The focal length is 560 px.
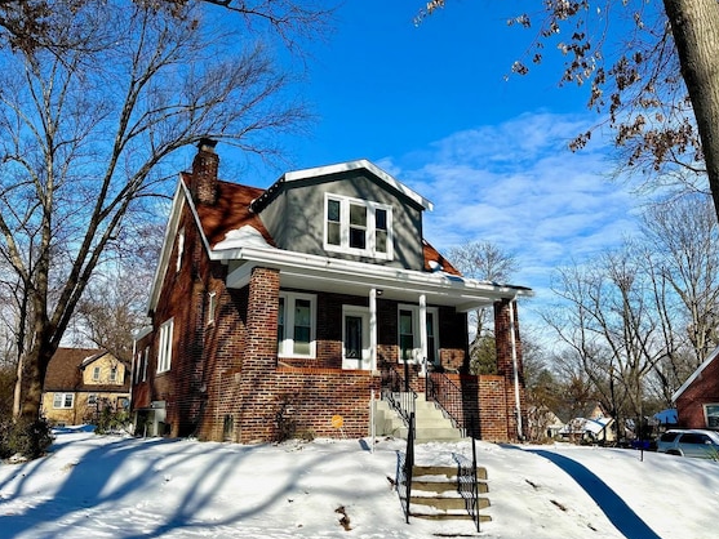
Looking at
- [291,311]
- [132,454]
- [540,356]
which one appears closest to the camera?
[132,454]

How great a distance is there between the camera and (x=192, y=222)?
653 inches

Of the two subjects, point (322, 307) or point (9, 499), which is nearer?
point (9, 499)

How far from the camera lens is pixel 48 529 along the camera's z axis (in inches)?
232

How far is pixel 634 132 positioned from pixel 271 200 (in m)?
9.30

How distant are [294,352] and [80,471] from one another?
620 centimetres

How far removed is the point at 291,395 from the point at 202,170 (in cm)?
791

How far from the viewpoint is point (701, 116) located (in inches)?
215

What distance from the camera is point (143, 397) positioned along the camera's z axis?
20.1m

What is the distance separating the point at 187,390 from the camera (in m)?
14.9

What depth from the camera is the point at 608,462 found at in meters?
10.7

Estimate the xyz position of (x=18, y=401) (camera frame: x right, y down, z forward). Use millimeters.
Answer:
(-12113, 4703, 20042)

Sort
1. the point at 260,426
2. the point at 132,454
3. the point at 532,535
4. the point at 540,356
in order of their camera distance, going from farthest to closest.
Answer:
the point at 540,356, the point at 260,426, the point at 132,454, the point at 532,535

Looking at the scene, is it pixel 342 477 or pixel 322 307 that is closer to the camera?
pixel 342 477

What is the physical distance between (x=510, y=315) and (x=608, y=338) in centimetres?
2570

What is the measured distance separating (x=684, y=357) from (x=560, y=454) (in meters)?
40.1

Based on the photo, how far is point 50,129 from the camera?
14.9m

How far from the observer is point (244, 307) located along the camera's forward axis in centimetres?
1420

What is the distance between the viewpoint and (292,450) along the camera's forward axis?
33.3 feet

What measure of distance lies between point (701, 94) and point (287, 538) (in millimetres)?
6450

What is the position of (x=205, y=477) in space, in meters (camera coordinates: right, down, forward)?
(-2.29, 3.11, 8.39)

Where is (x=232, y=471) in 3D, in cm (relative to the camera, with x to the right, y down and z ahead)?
(-194, 310, 863)
